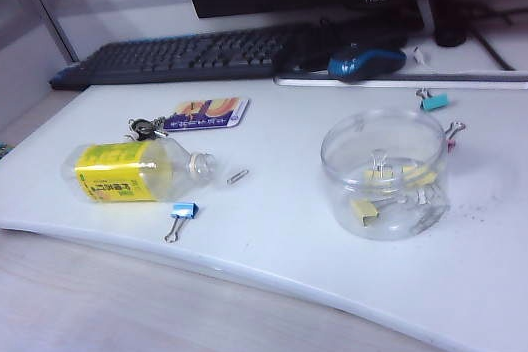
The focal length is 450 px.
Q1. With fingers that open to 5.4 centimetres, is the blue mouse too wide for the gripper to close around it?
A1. No

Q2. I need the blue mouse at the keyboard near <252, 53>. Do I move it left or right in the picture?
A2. Left

